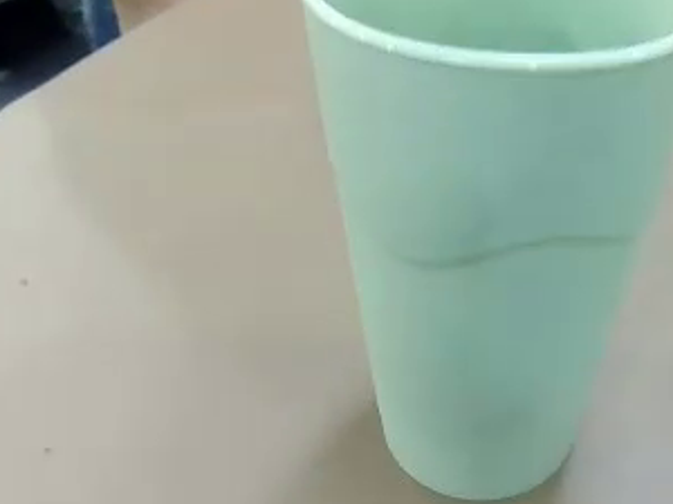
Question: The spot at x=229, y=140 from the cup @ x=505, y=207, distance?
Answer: around 10.9 inches

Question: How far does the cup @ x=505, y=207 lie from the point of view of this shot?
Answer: around 6.1 inches

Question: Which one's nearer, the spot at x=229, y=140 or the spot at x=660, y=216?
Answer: the spot at x=660, y=216

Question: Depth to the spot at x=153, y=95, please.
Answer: around 17.9 inches

